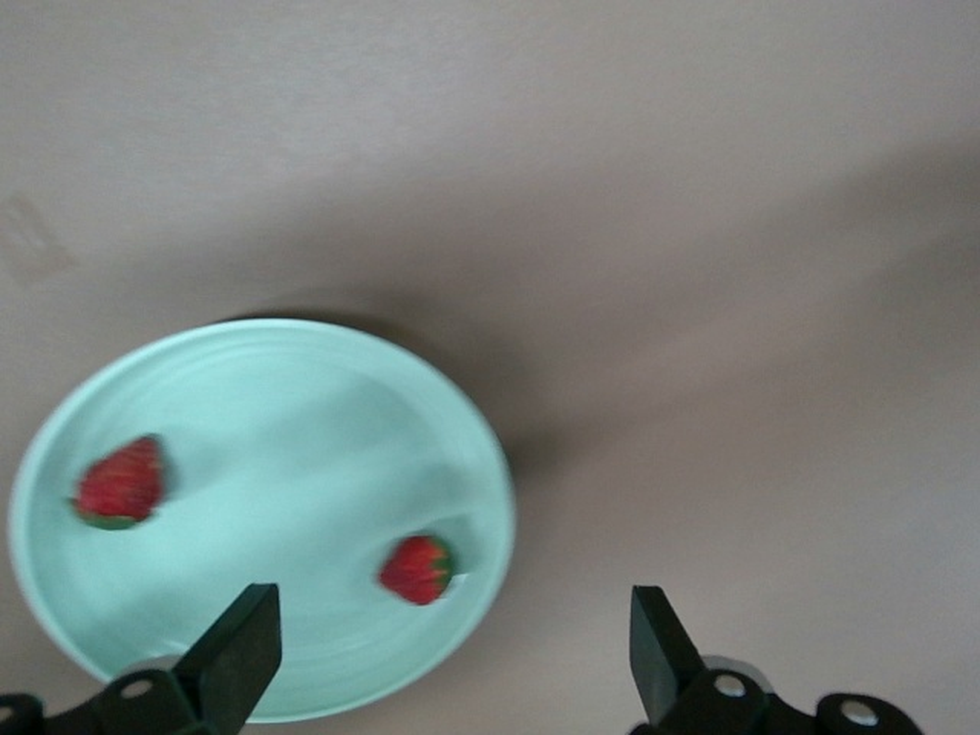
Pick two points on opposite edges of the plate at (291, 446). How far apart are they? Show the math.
Actual size: about 19.9 cm
Opposite edges: (28, 450), (500, 581)
Size in the image = sqrt((500 - 28)^2 + (581 - 450)^2) = 490 px
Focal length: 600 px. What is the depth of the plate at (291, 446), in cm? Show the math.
Distance from the camera = focal length * actual size / size in the image = 600 * 19.9 / 490 = 24.4 cm
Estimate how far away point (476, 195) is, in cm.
24.9
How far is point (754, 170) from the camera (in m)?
0.27
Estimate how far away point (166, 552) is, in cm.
26.3
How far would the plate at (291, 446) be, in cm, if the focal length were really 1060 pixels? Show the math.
Distance from the camera = focal length * actual size / size in the image = 1060 * 19.9 / 490 = 43.0 cm
